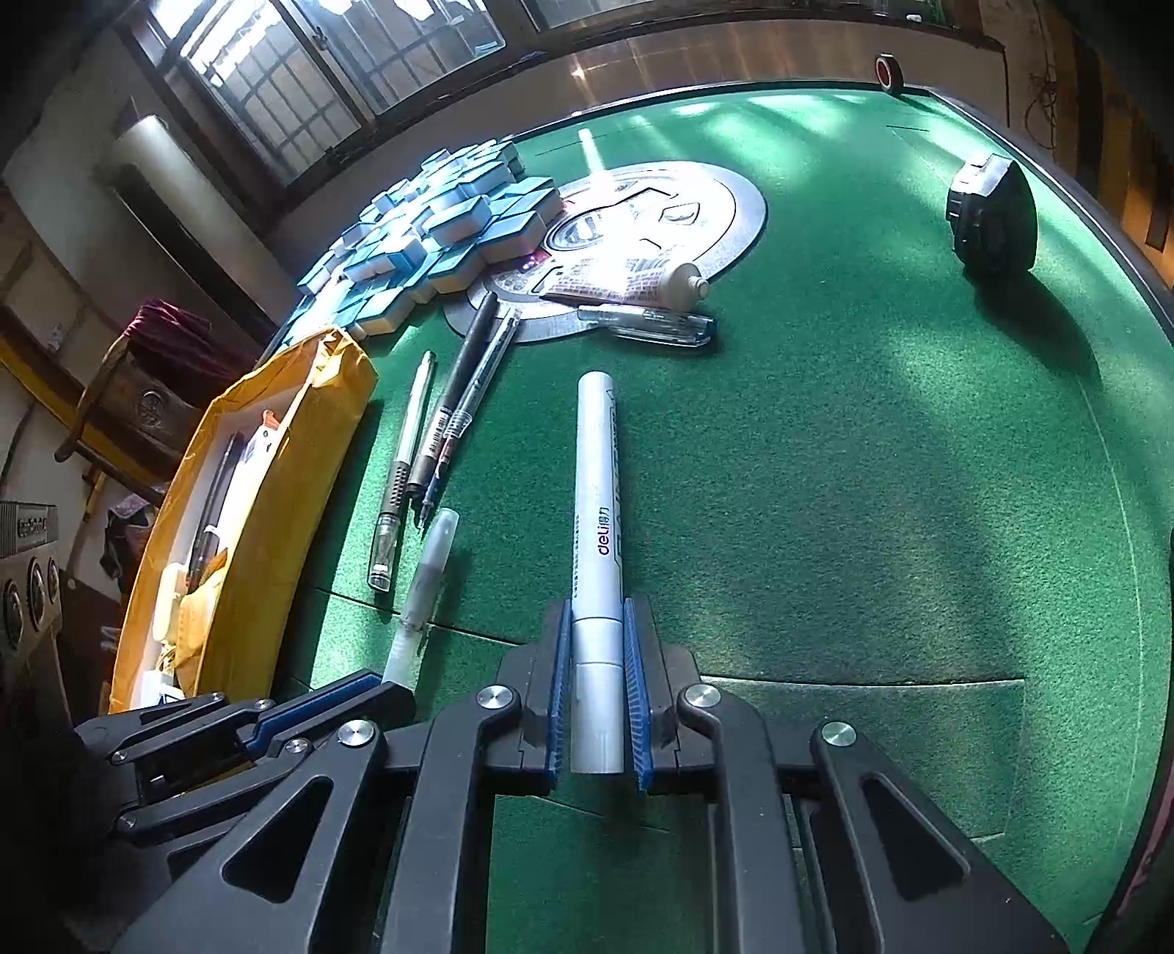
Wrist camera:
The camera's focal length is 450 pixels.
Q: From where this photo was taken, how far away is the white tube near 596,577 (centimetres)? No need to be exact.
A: roughly 13 cm
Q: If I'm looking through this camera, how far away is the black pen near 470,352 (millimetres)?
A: roughly 229 mm
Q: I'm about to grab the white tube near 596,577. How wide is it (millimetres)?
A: roughly 14 mm
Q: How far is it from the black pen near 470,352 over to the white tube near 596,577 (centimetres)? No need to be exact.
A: roughly 16 cm
